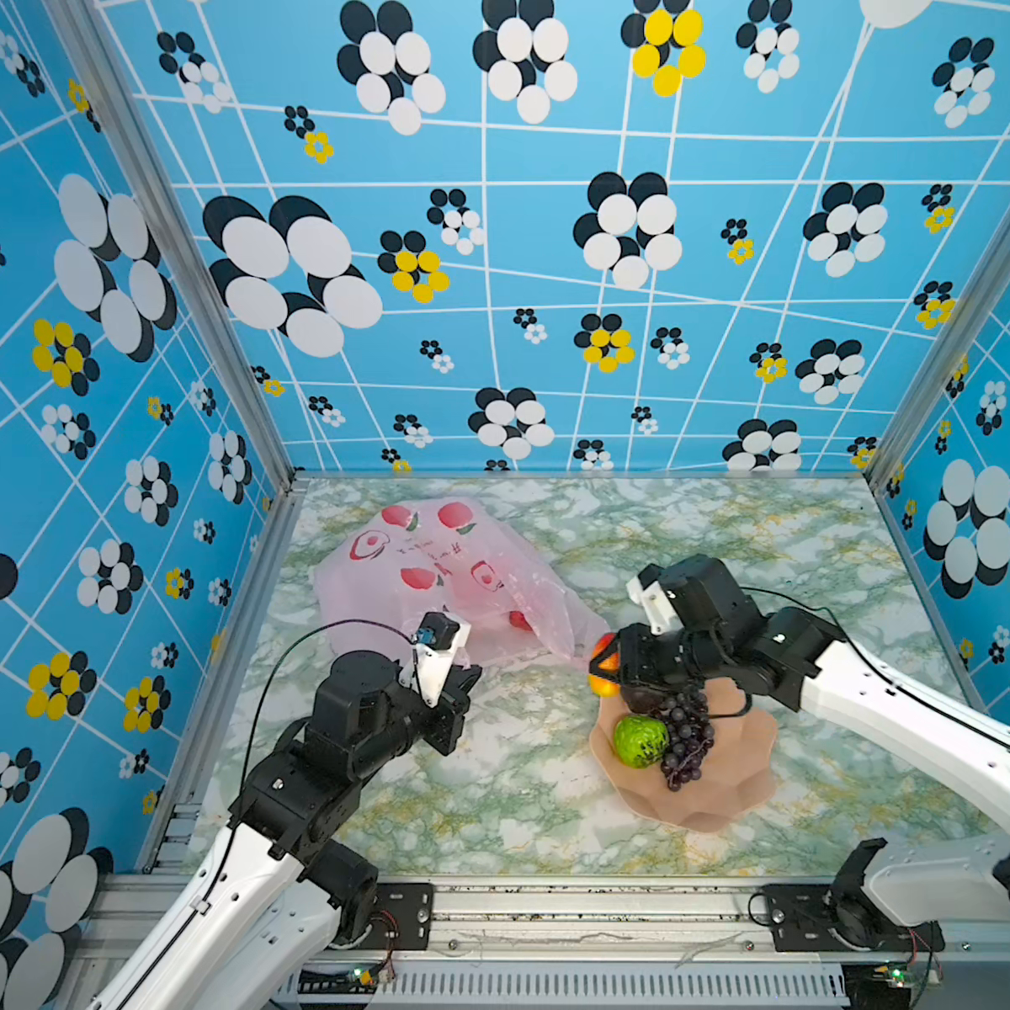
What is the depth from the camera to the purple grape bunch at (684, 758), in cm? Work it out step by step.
Edge pixels: (672, 791), (697, 726)
Physical span ≈ 9.3 cm
Apparent span = sqrt((697 - 672)^2 + (791 - 726)^2) = 70 px
Focal length ≈ 620 px
Distance = focal length * physical span / apparent span = 620 * 9.3 / 70 = 82.4 cm
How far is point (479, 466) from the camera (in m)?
1.26
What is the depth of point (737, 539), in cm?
113.1
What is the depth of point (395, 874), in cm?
78.7
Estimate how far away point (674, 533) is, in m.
1.14
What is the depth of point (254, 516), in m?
1.18
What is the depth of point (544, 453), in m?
1.24
